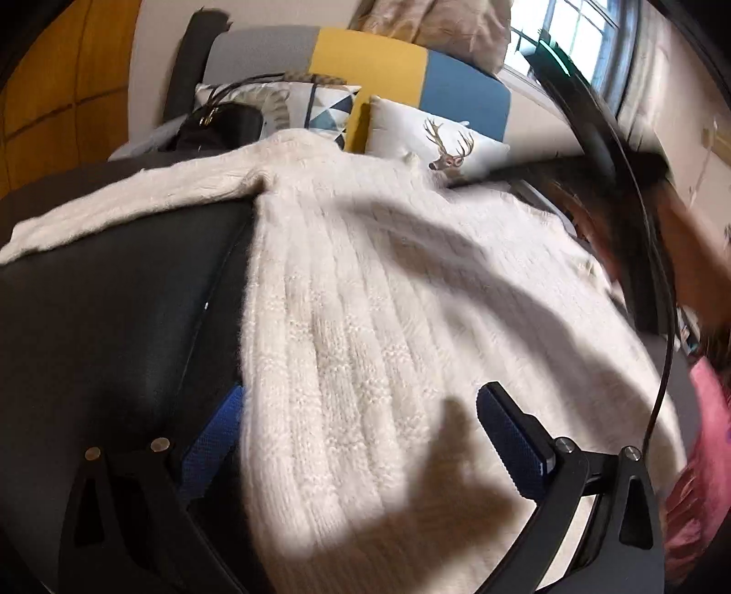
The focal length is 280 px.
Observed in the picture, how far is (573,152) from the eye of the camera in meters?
0.09

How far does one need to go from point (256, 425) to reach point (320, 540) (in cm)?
5.0

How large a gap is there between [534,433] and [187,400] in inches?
5.51

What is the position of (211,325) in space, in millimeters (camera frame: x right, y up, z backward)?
(-82, -12, -139)

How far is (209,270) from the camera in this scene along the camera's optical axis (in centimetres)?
17.0

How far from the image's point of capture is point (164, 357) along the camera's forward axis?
0.12 metres

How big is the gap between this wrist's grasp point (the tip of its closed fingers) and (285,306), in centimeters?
5.4

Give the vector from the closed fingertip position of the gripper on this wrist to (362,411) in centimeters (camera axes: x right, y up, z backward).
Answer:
(0.1, -1.1, 1.8)

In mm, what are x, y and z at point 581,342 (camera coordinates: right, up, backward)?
(192, -33, -187)

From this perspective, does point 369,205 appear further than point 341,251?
Yes

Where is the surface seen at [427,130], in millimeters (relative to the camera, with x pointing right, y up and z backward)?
(201, 520, -706)

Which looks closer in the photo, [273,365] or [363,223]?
[273,365]

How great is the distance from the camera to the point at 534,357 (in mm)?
163

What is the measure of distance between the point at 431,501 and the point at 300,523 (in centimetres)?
5.0

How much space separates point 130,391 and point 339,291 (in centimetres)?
13.0

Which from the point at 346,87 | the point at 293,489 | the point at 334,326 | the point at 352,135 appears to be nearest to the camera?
the point at 293,489

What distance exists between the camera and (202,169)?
24.9 centimetres

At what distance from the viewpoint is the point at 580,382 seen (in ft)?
0.51

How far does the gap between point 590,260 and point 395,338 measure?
40.1cm

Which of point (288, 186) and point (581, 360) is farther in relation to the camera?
point (288, 186)

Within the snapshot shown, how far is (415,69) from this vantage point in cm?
68.2

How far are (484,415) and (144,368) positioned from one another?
161 millimetres

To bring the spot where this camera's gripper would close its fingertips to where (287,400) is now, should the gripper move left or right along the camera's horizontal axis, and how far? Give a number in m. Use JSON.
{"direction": "left", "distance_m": 0.030}

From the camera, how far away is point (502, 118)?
2.624ft

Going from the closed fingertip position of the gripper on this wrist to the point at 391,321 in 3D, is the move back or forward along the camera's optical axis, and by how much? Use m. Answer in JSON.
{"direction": "forward", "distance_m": 0.023}

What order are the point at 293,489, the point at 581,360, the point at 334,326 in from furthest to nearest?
the point at 581,360 > the point at 334,326 > the point at 293,489

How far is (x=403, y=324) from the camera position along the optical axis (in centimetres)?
15.4
